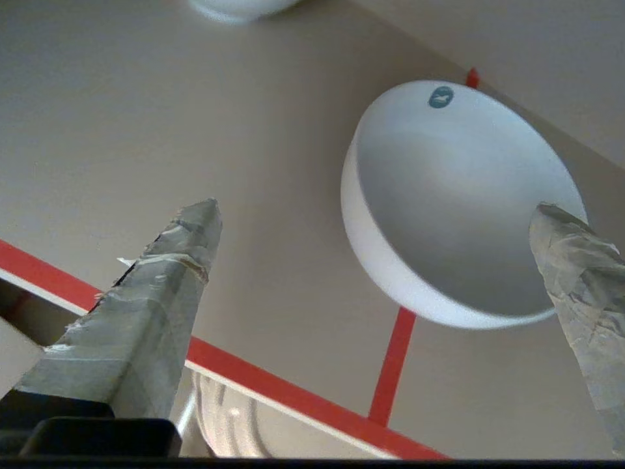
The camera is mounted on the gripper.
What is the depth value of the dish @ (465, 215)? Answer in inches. 8.7 in.
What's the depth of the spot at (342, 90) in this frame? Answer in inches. 10.2 in.
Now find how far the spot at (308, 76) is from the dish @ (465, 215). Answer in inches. 4.9 in.
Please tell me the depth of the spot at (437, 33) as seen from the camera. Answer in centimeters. 29.7 cm.
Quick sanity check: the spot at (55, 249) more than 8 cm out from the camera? Yes.
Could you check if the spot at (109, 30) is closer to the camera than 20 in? Yes.
